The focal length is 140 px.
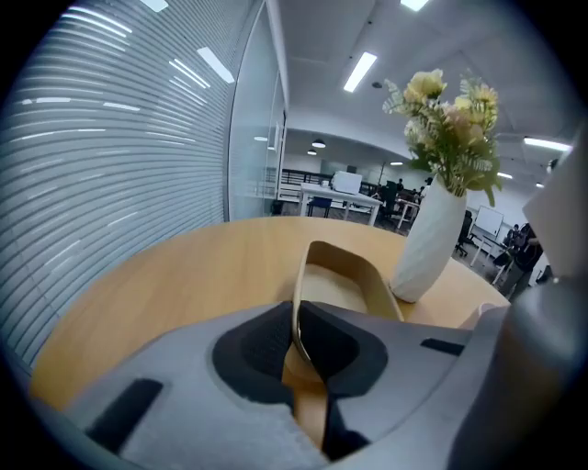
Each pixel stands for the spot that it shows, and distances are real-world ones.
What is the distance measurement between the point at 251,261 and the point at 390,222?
4448 mm

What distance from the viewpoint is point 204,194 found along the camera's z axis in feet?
2.022

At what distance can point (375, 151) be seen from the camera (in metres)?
3.840

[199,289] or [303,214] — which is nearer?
[199,289]

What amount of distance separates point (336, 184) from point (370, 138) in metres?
3.158

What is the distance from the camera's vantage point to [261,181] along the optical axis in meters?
1.751

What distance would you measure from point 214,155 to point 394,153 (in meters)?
4.992

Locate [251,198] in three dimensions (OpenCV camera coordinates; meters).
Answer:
(-0.453, -0.384, 1.431)

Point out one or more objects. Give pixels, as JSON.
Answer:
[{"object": "container", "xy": [344, 280]}]

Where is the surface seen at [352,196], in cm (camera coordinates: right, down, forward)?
(70.6, -45.1, 156.2)

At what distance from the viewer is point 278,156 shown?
3055 millimetres

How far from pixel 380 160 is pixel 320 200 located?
3331 millimetres

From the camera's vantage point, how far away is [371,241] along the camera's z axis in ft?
1.479

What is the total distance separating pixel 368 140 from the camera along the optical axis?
332.1 centimetres

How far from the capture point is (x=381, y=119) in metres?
2.932

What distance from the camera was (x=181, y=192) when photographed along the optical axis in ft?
1.488

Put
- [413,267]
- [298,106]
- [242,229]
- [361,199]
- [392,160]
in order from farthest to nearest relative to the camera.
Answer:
[392,160] > [298,106] > [361,199] > [242,229] > [413,267]

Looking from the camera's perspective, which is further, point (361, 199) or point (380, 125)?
point (380, 125)
